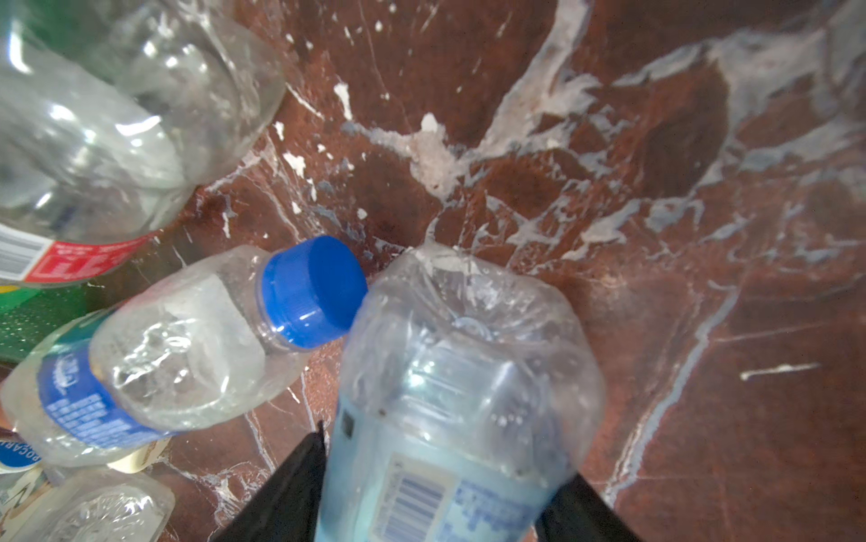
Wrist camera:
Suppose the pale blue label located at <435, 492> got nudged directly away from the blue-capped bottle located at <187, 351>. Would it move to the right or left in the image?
right
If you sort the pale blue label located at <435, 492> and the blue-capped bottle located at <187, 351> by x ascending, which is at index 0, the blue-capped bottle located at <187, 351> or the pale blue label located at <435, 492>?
the blue-capped bottle
